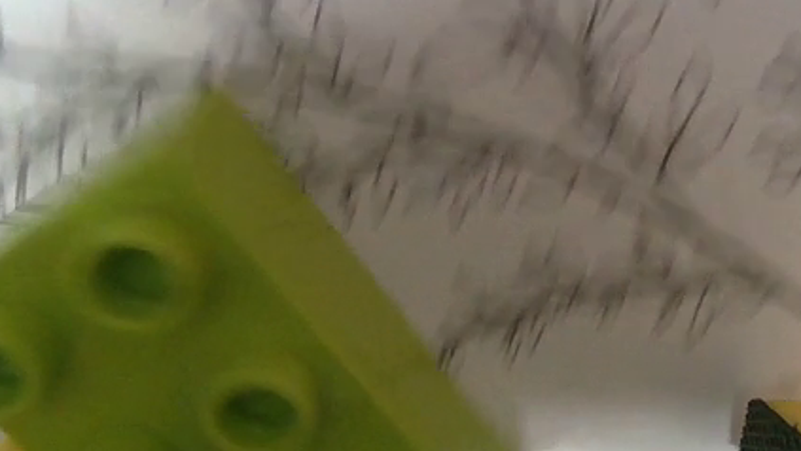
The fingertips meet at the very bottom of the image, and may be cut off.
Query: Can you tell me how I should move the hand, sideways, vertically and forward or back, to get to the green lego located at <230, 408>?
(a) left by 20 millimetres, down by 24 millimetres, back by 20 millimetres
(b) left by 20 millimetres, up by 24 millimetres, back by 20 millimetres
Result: (b)
